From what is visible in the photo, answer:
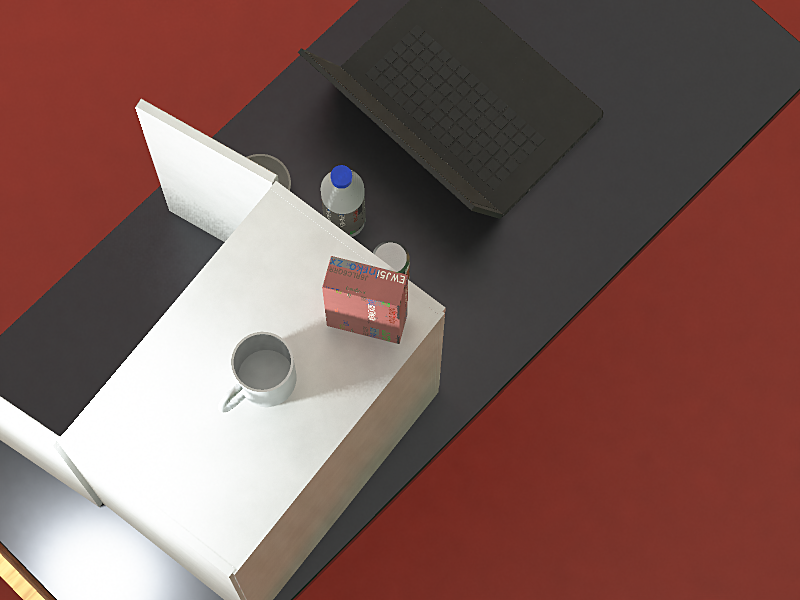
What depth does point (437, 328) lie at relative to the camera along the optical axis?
265.7 cm

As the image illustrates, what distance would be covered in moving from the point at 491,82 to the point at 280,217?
61.0 centimetres

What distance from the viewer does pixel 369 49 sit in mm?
3169

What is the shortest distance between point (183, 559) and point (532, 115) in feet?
2.778

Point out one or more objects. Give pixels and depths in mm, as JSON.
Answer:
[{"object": "bottle", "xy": [344, 200], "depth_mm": 2958}, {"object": "mug", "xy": [260, 372], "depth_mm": 2604}]

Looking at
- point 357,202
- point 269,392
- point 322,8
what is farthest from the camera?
point 322,8

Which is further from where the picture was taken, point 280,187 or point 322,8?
point 322,8

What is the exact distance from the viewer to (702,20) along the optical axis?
10.483 feet

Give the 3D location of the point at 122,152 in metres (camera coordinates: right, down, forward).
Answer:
(-0.540, -0.287, 4.125)

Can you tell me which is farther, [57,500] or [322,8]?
[322,8]

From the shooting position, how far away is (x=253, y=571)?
8.685 feet

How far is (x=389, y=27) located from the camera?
3.179 m

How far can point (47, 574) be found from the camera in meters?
2.965

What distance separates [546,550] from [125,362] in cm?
148.8

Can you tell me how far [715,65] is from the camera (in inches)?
125.01

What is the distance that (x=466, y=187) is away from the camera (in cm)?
302.5

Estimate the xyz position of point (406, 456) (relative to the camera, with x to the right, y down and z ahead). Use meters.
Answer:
(0.009, 0.223, 3.012)

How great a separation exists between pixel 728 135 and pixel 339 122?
0.578 meters
